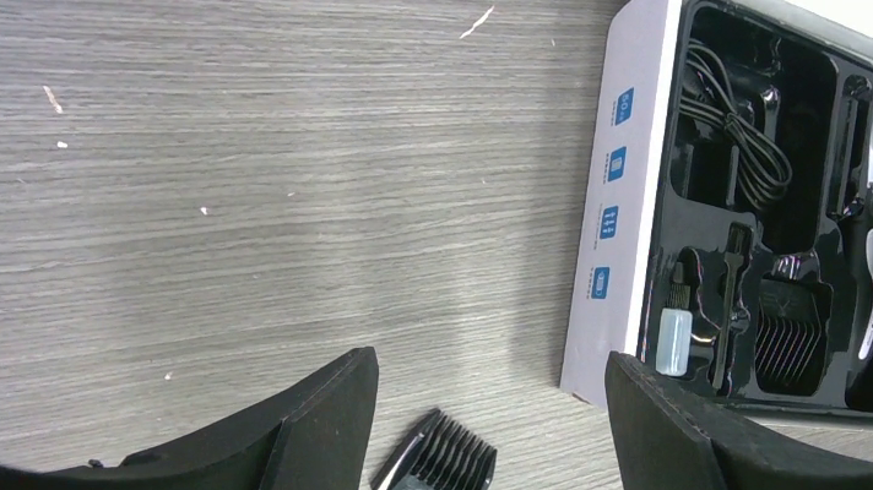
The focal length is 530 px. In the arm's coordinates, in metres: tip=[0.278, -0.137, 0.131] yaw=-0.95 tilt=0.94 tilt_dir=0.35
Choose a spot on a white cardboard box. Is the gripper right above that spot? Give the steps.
White cardboard box: pixel (865, 27)
Where the gripper would land: (409, 336)
Gap right in the image ≈ 0.227 m
Gap up in the image ≈ 0.162 m
Image right, in the arm's axes = (cos(yaw), sin(yaw)) = (cos(-0.95), sin(-0.95)) = (0.582, -0.813)
Image up, in the arm's axes = (-sin(yaw), cos(yaw)) = (0.813, 0.582)
Move = gap right × image right + gap up × image up = 0.227 × (0.582, -0.813) + 0.162 × (0.813, 0.582) = (0.264, -0.090) m
New position = tip + move = (0.278, -0.137) + (0.264, -0.090) = (0.542, -0.227) m
Distance to move = √(0.264² + (-0.090)²) = 0.279 m
Lined up (within 0.02 m)? 0.279 ≥ 0.02, so no
